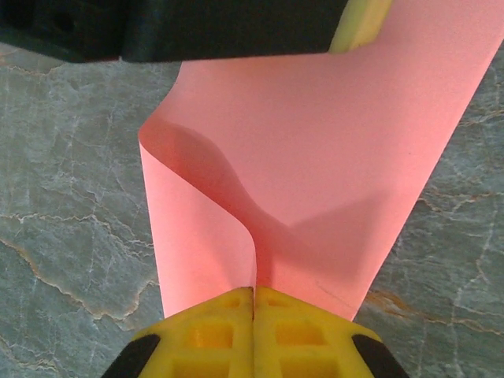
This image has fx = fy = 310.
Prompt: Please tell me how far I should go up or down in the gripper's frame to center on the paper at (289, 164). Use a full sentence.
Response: The TCP, moving up or down in the end effector's frame to center on the paper at (289, 164), needs to go 3.6 centimeters up.

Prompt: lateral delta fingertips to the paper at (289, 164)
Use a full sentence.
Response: The horizontal offset in the image from the tool tip to the paper is 1.0 centimeters right.

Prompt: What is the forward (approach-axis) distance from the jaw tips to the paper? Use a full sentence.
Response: The paper lies ahead of the gripper tips, along the gripper axis, by 2.1 centimeters.

